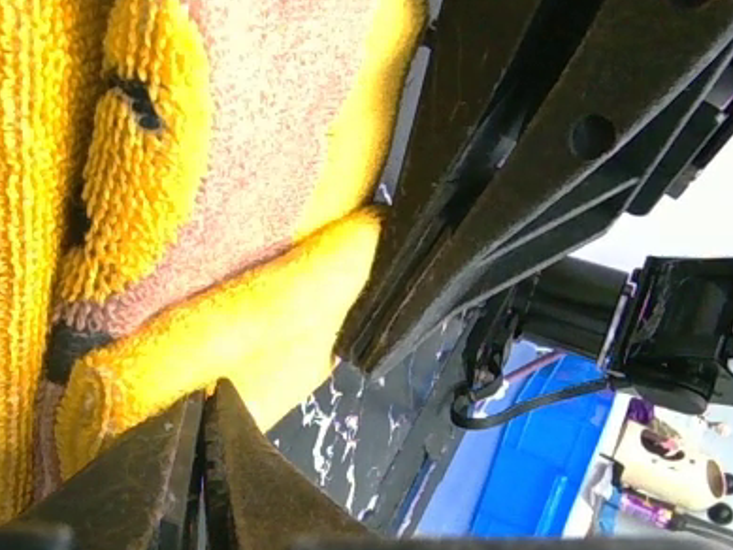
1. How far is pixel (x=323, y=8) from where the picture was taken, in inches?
5.2 inches.
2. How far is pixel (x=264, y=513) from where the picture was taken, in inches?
3.3 inches.
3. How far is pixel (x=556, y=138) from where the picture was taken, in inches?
6.6 inches.
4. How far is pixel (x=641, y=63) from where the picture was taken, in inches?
6.1 inches.
